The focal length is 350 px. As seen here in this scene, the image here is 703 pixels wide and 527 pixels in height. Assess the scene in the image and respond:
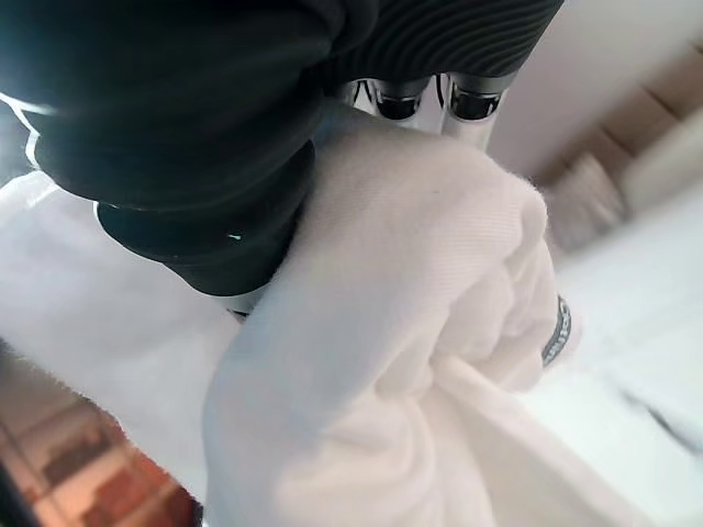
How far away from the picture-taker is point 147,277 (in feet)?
0.396

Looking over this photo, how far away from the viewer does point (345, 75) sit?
0.070m

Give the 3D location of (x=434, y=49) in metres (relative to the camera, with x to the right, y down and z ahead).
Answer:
(0.018, -0.042, 0.064)

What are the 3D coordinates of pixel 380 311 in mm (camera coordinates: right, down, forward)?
(10, 7, 79)

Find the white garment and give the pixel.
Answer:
(406, 361)

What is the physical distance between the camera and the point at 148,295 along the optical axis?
12.2cm

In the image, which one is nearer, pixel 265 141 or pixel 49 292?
pixel 265 141

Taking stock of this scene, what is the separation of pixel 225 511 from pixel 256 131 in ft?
0.274

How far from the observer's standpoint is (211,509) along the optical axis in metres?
0.087

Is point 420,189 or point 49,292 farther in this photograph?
point 49,292

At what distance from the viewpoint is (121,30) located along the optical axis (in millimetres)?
45

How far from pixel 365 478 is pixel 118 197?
3.29 inches

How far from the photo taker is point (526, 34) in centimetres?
6.4

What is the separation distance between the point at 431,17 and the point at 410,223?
0.038 m

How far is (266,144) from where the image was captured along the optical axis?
0.062m

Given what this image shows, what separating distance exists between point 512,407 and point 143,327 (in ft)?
0.413

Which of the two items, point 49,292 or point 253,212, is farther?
point 49,292

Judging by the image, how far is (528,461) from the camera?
10.8cm
